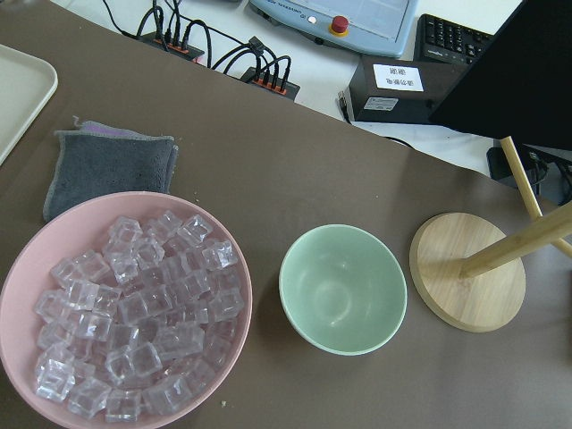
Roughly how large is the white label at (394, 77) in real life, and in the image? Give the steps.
Real size ≈ 7.9 cm
Edge pixels: (374, 75), (420, 80)
Apparent size = √((420 - 374)² + (80 - 75)²) = 46 px
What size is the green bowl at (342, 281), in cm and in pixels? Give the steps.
Real size ≈ 13.2 cm
Edge pixels: (342, 224), (342, 354)
Apparent size = 354 - 224 = 130 px
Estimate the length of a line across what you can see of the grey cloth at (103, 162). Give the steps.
Real size ≈ 13.6 cm
Edge pixels: (54, 174), (175, 145)
Apparent size = √((175 - 54)² + (174 - 145)²) = 124 px
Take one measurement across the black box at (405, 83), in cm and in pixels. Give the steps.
Real size ≈ 10.3 cm
Edge pixels: (401, 123), (408, 60)
Apparent size = √((408 - 401)² + (123 - 60)²) = 63 px
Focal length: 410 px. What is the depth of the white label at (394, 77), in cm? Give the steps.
Distance from the camera = focal length × real size / apparent size = 410 × 7.9 / 46 = 70.4 cm
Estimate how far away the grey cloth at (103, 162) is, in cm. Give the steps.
Distance from the camera = focal length × real size / apparent size = 410 × 13.6 / 124 = 45.0 cm
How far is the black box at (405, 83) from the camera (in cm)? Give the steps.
Distance from the camera = focal length × real size / apparent size = 410 × 10.3 / 63 = 67.0 cm
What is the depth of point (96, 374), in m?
0.353
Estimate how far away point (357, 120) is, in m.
0.710
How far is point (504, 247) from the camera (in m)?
0.431
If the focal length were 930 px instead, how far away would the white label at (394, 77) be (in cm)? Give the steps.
Distance from the camera = focal length × real size / apparent size = 930 × 7.9 / 46 = 159.7 cm
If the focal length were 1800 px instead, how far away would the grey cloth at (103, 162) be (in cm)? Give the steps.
Distance from the camera = focal length × real size / apparent size = 1800 × 13.6 / 124 = 197.4 cm
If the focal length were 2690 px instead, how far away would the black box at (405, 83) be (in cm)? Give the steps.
Distance from the camera = focal length × real size / apparent size = 2690 × 10.3 / 63 = 439.8 cm
